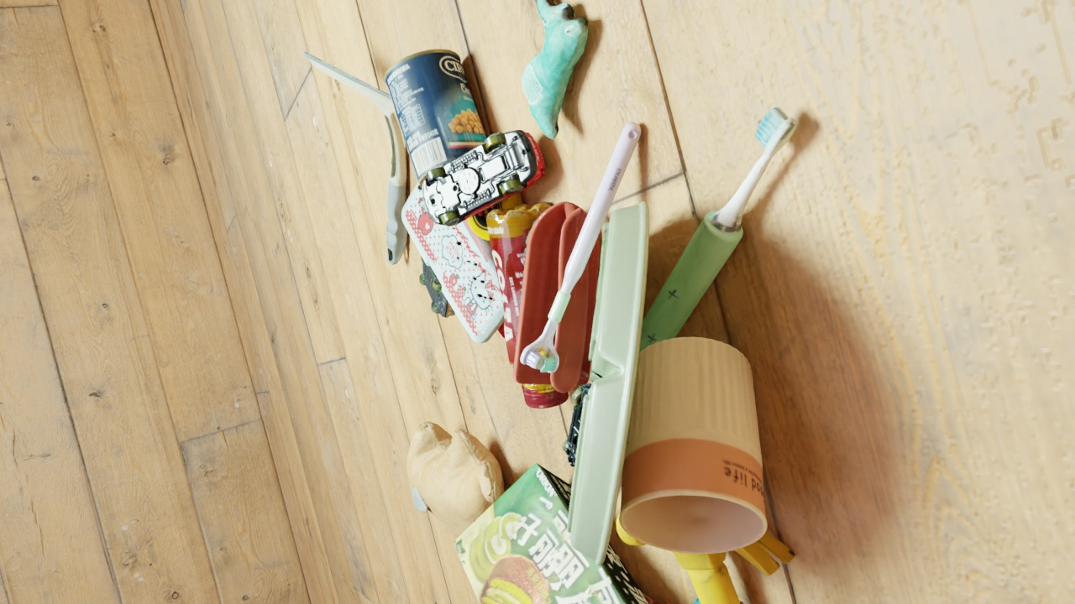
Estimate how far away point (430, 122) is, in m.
0.688
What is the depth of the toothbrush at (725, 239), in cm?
49.0
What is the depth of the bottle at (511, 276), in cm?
66.7
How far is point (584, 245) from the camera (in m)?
0.539
